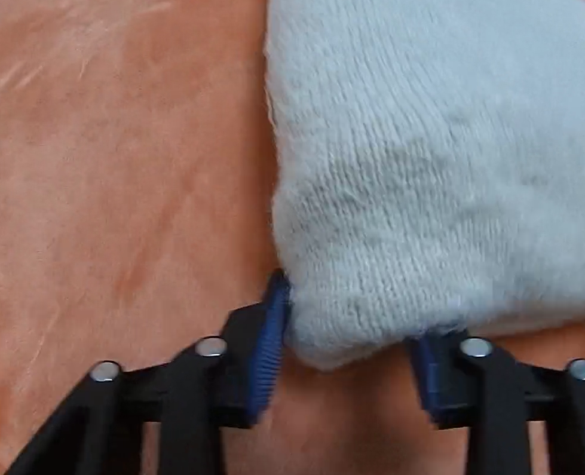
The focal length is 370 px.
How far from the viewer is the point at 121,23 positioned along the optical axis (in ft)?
0.60

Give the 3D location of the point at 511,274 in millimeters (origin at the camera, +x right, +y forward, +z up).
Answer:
(65, 96, -13)

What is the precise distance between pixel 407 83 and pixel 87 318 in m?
0.14

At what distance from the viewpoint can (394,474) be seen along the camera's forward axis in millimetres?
120

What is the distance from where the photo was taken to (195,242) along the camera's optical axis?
14.2 centimetres

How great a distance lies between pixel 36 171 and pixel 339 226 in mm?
143

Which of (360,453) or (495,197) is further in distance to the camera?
(360,453)

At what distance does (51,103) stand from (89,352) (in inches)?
4.90

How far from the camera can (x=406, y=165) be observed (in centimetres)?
9.6

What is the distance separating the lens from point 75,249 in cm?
13.4

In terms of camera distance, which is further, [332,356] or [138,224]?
[138,224]

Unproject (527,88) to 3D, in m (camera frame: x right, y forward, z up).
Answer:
(0.089, 0.111, 0.055)

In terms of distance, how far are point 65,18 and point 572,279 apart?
0.31m

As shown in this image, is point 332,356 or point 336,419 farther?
point 336,419

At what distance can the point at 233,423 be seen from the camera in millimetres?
75

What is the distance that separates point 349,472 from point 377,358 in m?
0.05

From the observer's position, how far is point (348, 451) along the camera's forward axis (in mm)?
122

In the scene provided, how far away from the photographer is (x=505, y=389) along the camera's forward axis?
0.06m

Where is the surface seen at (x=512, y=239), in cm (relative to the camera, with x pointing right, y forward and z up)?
(6.5, 9.6, -0.3)

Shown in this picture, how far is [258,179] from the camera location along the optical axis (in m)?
0.15

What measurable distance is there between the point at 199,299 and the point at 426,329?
0.08 metres
